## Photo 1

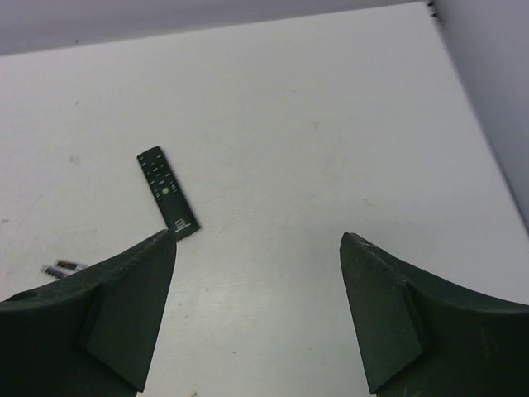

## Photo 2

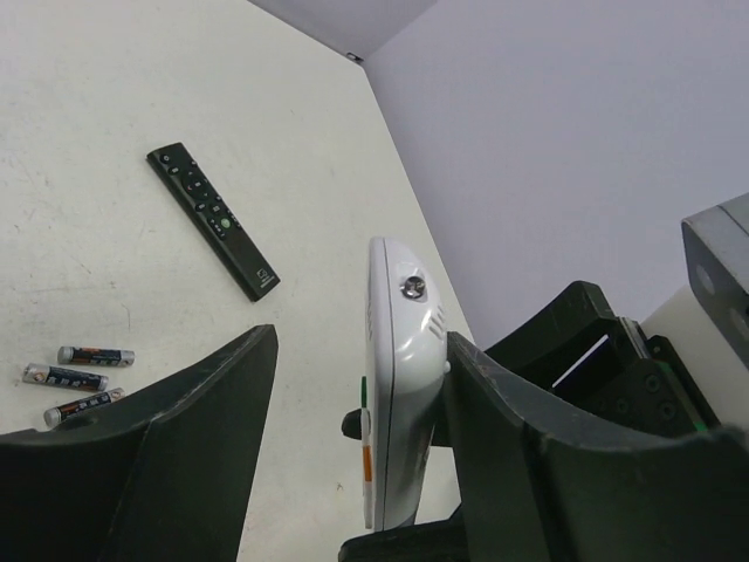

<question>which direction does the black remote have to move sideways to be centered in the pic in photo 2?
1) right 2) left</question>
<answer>1</answer>
